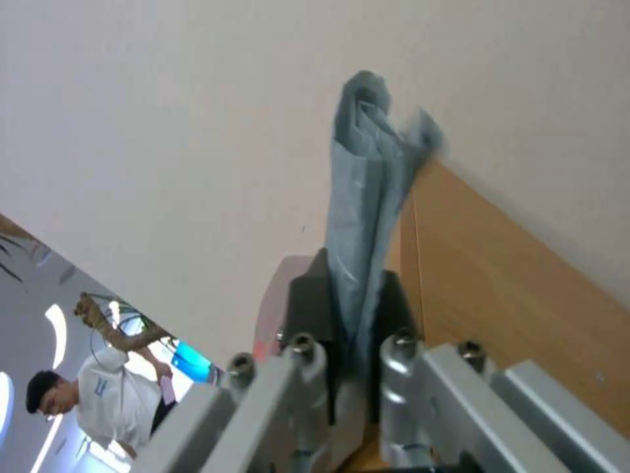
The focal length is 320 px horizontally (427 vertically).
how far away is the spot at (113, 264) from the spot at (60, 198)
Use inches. 4.3in
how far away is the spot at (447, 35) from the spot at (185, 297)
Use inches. 18.3in
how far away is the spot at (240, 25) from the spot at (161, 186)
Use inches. 8.2in
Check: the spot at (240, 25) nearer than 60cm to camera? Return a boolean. True
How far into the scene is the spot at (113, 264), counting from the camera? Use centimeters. 53.3cm
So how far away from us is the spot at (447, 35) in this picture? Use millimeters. 325mm
